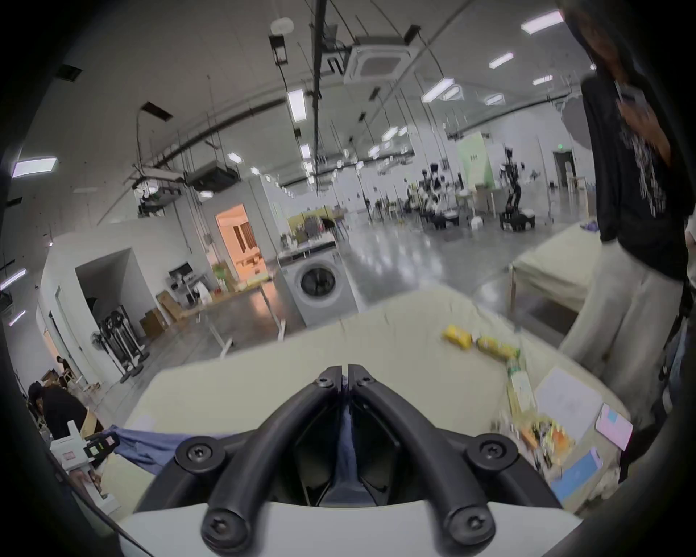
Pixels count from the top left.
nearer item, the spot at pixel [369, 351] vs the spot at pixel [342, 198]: the spot at pixel [369, 351]
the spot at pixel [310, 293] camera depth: 2.11 metres
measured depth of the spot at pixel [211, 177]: 4.41 metres
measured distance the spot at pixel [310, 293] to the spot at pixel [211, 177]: 5.03 metres
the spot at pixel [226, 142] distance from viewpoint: 5.83 metres
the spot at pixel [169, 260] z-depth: 4.55 metres
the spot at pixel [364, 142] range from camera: 7.50 metres
